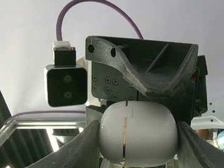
Can you tell how far point (13, 67) is from the camera? Use a full sentence. Answer: The depth of point (13, 67) is 91.7 centimeters.
Quick one: depth of point (216, 80)? Use a full sentence. Answer: The depth of point (216, 80) is 76.6 centimeters.
Where along the depth axis is point (205, 52), counting from the camera? Use a full sentence. Answer: The distance from the camera to point (205, 52) is 73.2 centimeters.
